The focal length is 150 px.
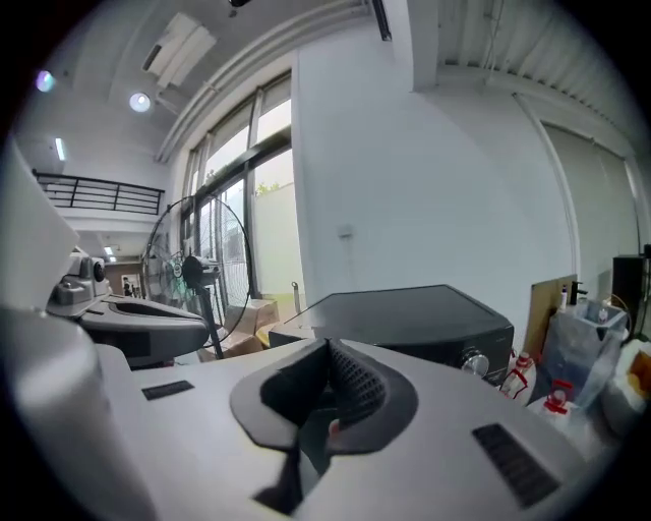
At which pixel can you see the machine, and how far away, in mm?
(407, 311), 433 mm

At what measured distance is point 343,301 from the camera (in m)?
0.687

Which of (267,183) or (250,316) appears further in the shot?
(267,183)

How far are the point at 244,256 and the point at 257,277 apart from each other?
354mm

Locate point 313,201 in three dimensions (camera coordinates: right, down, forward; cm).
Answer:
(-13.4, -48.6, 123.3)

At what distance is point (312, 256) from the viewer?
48.72 inches

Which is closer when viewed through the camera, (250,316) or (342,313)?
(342,313)

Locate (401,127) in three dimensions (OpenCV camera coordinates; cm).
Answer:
(57.0, -106.1, 94.0)

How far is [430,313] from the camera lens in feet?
1.240

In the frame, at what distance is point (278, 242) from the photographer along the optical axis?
1781 millimetres

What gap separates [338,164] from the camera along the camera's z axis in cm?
114.7

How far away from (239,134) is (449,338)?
3.486m

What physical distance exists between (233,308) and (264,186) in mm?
1558

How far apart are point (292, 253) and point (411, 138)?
5.155ft

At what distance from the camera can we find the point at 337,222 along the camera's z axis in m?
1.164

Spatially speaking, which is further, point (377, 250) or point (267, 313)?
point (267, 313)

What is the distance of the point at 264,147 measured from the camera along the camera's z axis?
1703mm

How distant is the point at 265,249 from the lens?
6.121 ft
